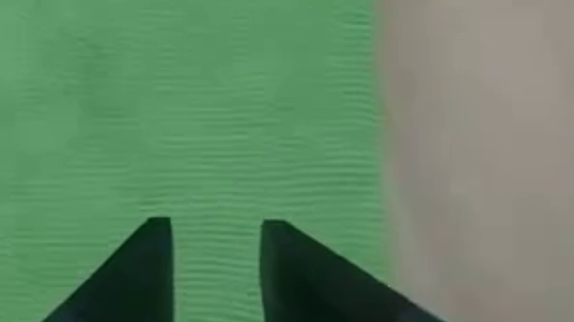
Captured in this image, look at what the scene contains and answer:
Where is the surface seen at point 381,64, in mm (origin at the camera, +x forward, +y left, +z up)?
(166, -23, 24)

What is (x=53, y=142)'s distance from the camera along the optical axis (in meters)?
0.162

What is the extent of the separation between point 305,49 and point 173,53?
0.035 metres

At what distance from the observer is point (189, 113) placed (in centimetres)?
16.3

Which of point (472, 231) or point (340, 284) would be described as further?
point (472, 231)

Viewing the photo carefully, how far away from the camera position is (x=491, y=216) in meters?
0.157

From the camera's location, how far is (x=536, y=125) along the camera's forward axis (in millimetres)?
162

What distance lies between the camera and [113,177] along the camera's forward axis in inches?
6.31

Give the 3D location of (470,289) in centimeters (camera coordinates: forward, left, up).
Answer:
(15.4, -4.0, -2.9)

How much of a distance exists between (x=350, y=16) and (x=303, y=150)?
0.123ft

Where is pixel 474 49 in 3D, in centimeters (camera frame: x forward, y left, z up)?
(16.6, -4.5, 2.8)

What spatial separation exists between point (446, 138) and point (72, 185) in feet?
0.310

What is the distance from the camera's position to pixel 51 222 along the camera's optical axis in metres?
0.158

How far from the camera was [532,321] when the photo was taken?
15.3 centimetres

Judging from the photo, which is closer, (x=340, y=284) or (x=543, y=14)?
(x=340, y=284)

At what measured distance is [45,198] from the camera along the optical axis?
159mm

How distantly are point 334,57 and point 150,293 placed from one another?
0.104 meters

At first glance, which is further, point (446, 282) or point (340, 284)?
point (446, 282)

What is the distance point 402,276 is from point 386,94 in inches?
1.75

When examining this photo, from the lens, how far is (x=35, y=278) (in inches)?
6.11
